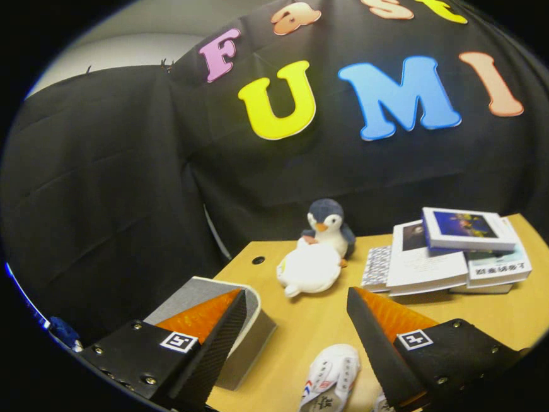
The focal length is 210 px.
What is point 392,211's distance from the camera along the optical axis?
614 mm

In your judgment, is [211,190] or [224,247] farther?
[224,247]

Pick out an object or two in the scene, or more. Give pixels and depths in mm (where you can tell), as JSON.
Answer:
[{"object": "white plush toy", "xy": [307, 270], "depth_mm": 474}, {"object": "penguin plush", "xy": [329, 225], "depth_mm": 532}, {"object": "grey storage box", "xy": [246, 334]}, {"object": "nearer-centre shoe", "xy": [331, 384]}, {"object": "wooden table", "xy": [324, 328], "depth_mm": 367}]

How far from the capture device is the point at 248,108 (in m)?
0.768

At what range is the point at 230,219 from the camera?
111.0cm

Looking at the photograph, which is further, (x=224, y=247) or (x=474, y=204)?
(x=224, y=247)

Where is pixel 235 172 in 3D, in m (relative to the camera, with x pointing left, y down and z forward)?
(0.184, -0.178, 0.943)

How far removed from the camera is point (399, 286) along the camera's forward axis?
0.306 m

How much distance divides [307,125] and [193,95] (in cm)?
71.8

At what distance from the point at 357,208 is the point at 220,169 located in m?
0.671

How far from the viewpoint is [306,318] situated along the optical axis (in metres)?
0.415

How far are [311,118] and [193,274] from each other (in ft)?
3.568

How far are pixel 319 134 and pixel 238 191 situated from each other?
1.645ft

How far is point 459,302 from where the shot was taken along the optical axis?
253mm

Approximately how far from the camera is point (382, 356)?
0.060 metres

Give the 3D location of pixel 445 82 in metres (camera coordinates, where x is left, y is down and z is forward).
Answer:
(-0.491, -0.436, 0.338)

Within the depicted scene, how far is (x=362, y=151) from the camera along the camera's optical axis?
1.962 feet

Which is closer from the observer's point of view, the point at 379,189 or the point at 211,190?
the point at 379,189
